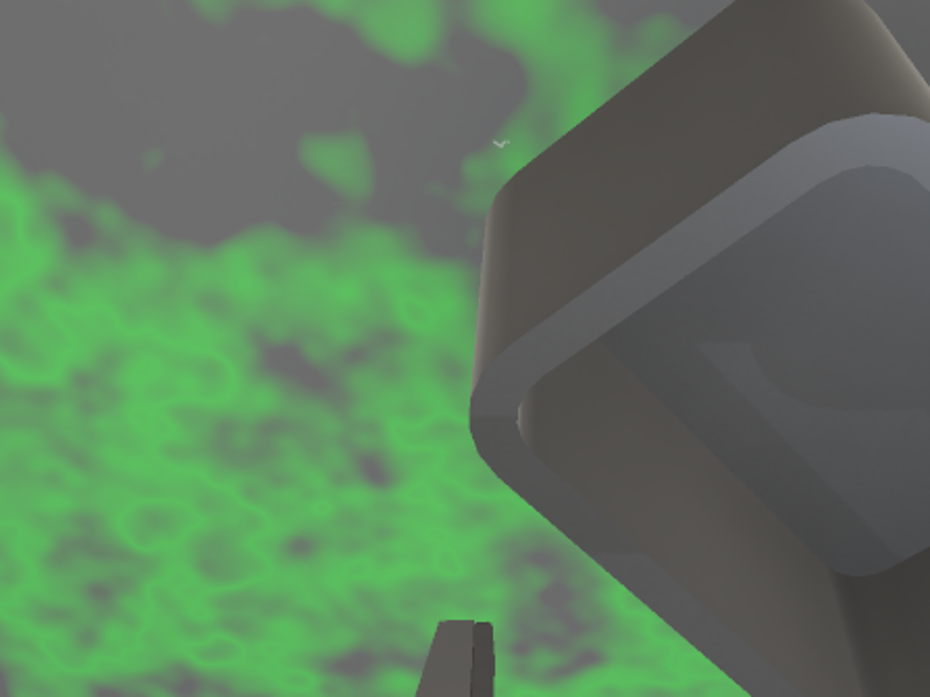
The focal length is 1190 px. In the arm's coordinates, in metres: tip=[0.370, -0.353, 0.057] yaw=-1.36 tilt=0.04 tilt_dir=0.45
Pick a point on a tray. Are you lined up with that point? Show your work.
Tray: pixel (839, 404)
Where the gripper would land: (726, 353)
Offset right in the picture: about 0.016 m
Offset up in the picture: about -0.010 m
Picture right, in the arm's axes = (cos(yaw), sin(yaw)) = (cos(-1.36), sin(-1.36)) = (0.209, -0.978)
Picture up, in the arm's axes = (-sin(yaw), cos(yaw)) = (0.978, 0.209)
Move = offset right * picture right + offset up * picture up = 0.016 * (0.209, -0.978) + (-0.010) * (0.978, 0.209) = (-0.006, -0.018) m
Target = tip + move = (0.370, -0.353) + (-0.006, -0.018) = (0.364, -0.371) m
Length of the move = sqrt((-0.006)^2 + (-0.018)^2) = 0.019 m
Lined up (within 0.02 m)? 0.019 < 0.02, so yes
